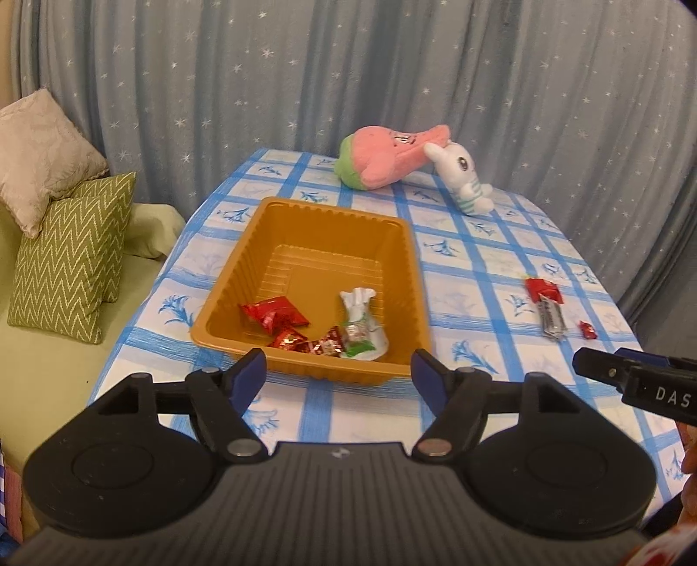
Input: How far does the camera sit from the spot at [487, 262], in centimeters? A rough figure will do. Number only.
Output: 52
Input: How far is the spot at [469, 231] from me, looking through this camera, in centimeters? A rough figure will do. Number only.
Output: 60
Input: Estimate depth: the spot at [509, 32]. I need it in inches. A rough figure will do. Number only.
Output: 22
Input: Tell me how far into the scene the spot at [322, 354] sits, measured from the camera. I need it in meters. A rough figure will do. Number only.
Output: 0.32
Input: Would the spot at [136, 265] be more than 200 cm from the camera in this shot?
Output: No.
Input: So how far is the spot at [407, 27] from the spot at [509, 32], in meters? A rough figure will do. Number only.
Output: 0.27
